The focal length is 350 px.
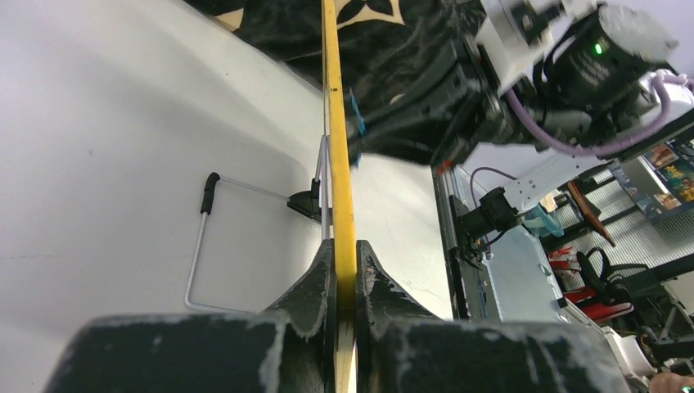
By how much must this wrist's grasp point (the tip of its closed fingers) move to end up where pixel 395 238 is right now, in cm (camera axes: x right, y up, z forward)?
(7.4, -5.0, 45.1)

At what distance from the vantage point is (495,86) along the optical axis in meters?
0.260

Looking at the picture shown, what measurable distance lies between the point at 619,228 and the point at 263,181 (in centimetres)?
438.0

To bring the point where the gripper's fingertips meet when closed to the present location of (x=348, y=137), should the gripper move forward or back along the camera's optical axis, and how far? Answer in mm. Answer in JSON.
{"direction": "forward", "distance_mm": 145}

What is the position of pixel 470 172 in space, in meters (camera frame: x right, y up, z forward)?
(0.368, 0.081, 1.108)

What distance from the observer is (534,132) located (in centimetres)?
28.5

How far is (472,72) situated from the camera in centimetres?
26.1

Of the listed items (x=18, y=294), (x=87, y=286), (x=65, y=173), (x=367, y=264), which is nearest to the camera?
(x=367, y=264)

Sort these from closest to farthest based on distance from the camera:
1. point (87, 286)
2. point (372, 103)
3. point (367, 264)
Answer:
1. point (367, 264)
2. point (87, 286)
3. point (372, 103)

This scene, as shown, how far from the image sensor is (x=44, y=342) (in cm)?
22.6

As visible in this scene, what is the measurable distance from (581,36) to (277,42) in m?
0.473

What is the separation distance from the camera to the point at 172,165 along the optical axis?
36.4 centimetres

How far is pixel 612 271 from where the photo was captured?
134.14 inches

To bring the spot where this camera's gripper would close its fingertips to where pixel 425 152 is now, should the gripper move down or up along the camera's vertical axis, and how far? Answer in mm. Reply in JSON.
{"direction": "up", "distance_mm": 60}

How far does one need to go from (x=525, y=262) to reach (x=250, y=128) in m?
0.891

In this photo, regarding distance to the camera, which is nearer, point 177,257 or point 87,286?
point 87,286

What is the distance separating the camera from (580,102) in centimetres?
27.6

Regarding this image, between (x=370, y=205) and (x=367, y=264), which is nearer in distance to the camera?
(x=367, y=264)

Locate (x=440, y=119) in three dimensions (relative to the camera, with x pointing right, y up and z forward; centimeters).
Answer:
(7.1, 6.3, 28.5)

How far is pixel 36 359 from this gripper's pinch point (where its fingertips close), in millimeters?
225

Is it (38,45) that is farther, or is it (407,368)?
(38,45)

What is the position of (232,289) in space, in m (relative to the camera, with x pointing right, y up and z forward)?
(-0.116, -0.088, 0.338)

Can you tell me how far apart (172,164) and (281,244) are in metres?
0.145

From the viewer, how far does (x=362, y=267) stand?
0.106m

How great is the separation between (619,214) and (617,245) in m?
0.351

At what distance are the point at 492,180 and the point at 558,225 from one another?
43.7 cm

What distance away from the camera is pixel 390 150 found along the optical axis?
0.320m
